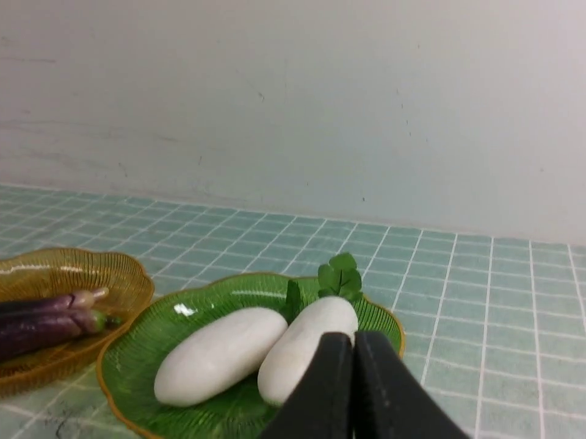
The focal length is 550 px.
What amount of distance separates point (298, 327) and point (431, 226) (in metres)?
0.37

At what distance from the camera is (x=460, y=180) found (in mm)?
725

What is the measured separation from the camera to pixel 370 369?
9.4cm

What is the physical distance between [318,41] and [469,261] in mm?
341

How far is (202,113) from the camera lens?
0.82 meters

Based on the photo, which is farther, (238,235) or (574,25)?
(238,235)

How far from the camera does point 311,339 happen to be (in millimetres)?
444

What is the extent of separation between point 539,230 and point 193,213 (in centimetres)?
49.5

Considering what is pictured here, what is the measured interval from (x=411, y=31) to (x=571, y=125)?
22.4 cm

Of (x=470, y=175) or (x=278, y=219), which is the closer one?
(x=470, y=175)

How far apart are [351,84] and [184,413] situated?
46.3 cm

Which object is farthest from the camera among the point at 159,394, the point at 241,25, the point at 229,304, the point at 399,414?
the point at 241,25

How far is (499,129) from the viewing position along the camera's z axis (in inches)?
26.78

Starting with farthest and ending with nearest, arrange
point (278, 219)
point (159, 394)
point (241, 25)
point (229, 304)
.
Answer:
1. point (278, 219)
2. point (241, 25)
3. point (229, 304)
4. point (159, 394)

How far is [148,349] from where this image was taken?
498 millimetres

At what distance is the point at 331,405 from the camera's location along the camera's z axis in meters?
0.08

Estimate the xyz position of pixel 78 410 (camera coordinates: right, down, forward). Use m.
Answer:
(-0.169, 0.151, 0.452)

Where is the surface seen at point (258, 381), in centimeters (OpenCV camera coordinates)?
(-2.7, 12.6, 43.1)

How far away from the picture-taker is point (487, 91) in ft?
2.19

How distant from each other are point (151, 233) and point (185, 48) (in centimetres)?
26.1

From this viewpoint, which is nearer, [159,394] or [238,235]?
[159,394]

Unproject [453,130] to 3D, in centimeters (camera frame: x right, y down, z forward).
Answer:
(20.7, -11.5, 70.1)

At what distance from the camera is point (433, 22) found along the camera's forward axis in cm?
65.7
